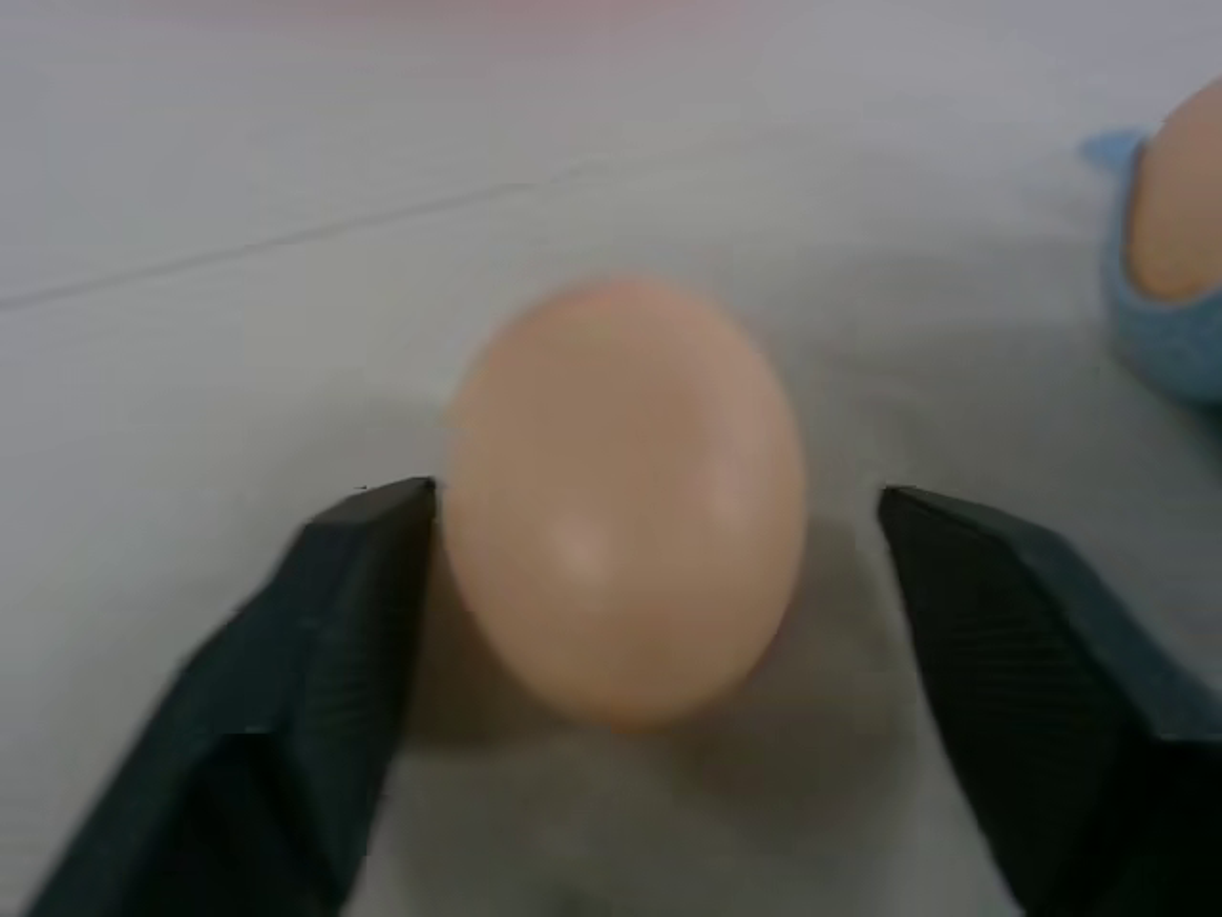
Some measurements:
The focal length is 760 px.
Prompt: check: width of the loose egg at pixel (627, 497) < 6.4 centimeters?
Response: yes

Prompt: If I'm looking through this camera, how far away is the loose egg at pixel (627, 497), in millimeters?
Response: 71 millimeters

